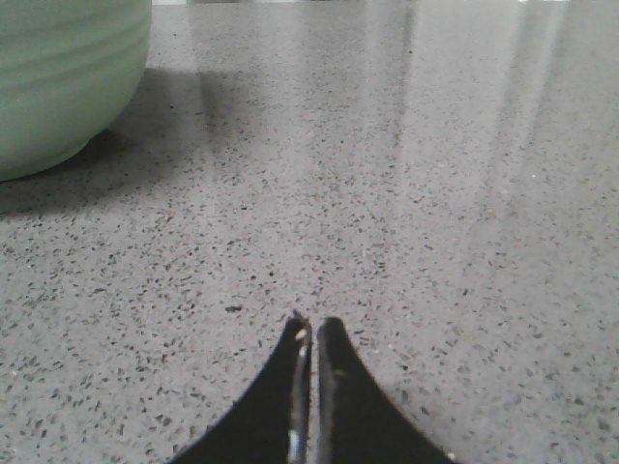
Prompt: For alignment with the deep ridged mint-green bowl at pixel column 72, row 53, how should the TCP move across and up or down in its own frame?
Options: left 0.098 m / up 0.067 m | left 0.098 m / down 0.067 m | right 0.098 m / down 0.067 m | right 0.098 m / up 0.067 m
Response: left 0.098 m / up 0.067 m

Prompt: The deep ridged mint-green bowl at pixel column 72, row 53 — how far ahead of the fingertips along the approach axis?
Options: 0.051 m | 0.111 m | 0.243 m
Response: 0.111 m

